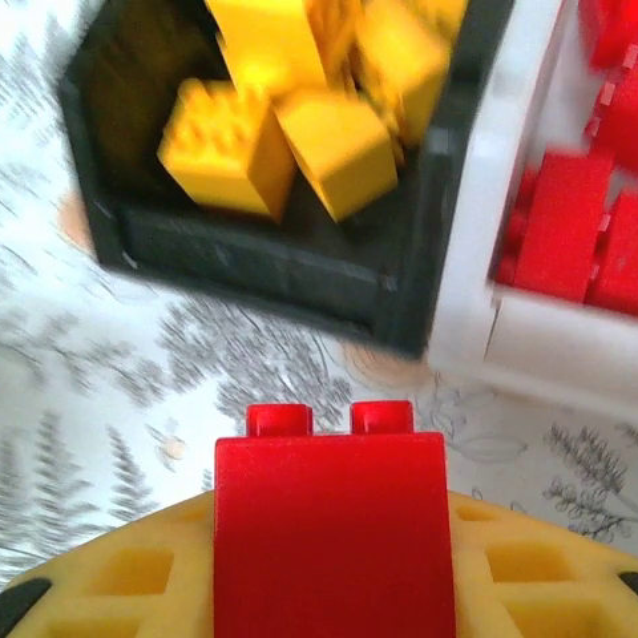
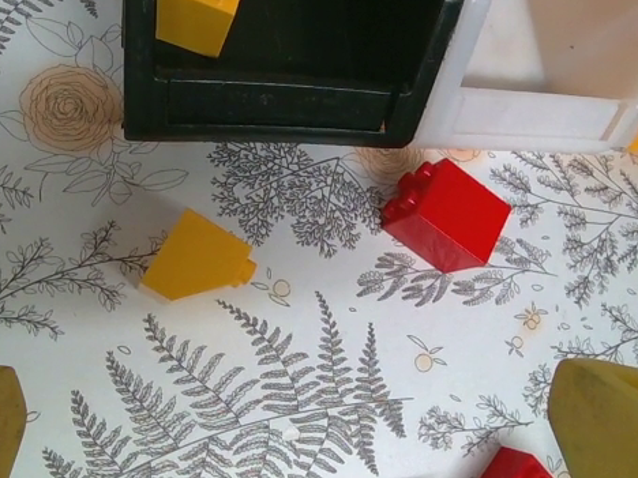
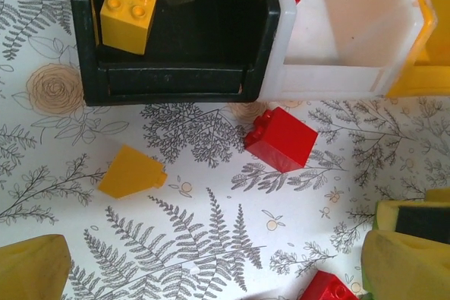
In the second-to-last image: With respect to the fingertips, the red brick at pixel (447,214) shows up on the right side of the frame.
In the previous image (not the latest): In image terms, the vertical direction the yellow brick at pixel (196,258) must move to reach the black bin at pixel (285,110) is up.
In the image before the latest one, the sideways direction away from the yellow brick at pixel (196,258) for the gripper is right.
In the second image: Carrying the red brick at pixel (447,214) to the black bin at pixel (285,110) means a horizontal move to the left in the frame.
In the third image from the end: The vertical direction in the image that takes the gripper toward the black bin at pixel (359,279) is up.
